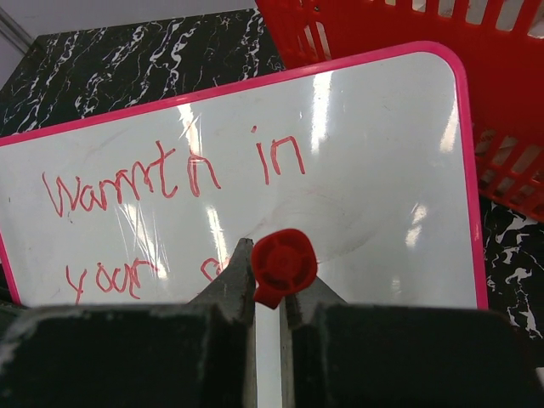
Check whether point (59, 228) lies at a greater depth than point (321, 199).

yep

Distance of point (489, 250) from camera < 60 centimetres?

yep

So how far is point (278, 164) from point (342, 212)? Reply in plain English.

It's about 5.0 centimetres.

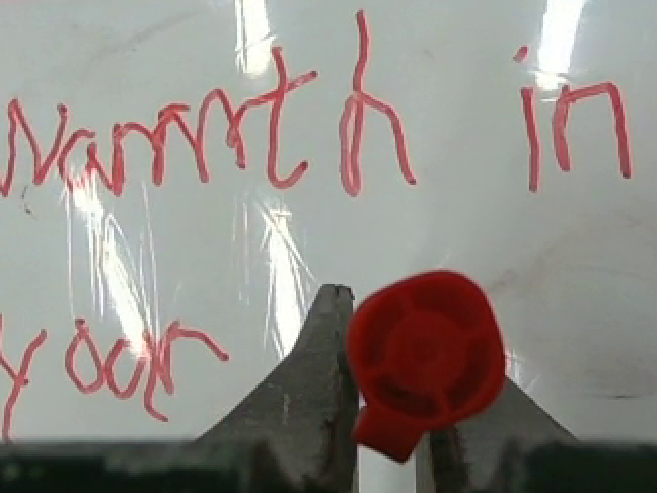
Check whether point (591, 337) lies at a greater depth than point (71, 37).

nope

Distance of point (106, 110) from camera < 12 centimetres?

nope

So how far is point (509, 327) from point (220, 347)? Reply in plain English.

It's about 8.6 centimetres.

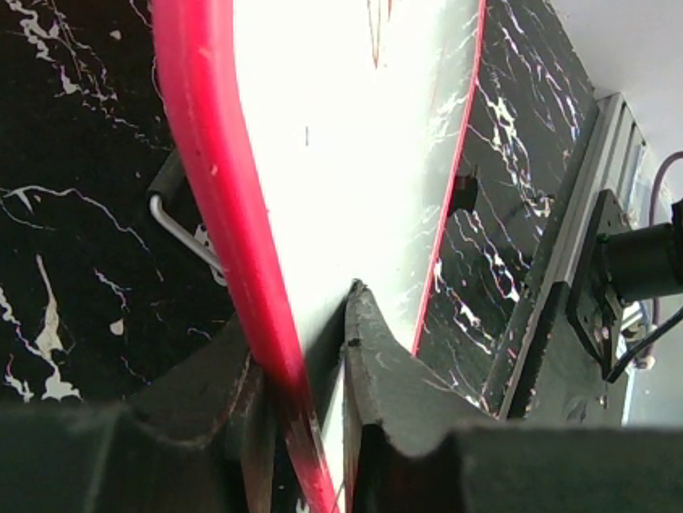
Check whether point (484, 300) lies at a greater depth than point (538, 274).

nope

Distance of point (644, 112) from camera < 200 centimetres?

yep

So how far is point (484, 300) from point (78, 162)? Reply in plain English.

It's about 28.8 centimetres.

